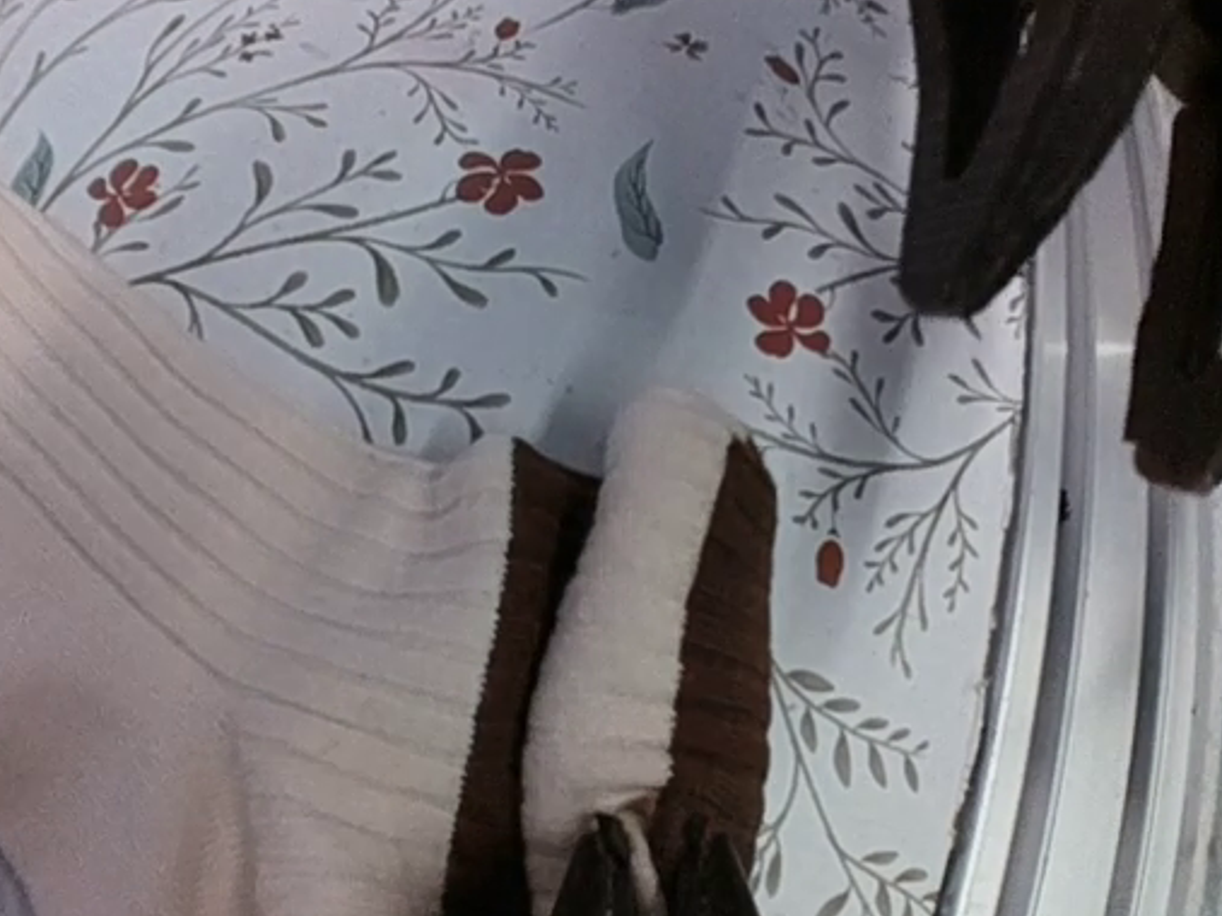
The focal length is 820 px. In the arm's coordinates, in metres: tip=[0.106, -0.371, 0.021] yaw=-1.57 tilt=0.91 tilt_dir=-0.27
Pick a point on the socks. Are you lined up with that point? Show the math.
Socks: pixel (181, 613)
Where the gripper would land if lowered vertically: (616, 859)
Gap right in the picture ≈ -0.064 m
Gap up in the picture ≈ 0.030 m
Picture right, in the arm's axes = (cos(yaw), sin(yaw)) = (cos(-1.57), sin(-1.57)) = (0.001, -1.000)
Picture up, in the arm's axes = (-sin(yaw), cos(yaw)) = (1.000, 0.001)
Move = gap right · picture right + gap up · picture up = -0.064 · (0.001, -1.000) + 0.030 · (1.000, 0.001) = (0.030, 0.064) m
Goal = tip + move = (0.106, -0.371) + (0.030, 0.064) = (0.136, -0.307) m
Distance to move = √(0.030² + 0.064²) = 0.071 m
Lined up (within 0.02 m)? 0.071 ≥ 0.02, so no
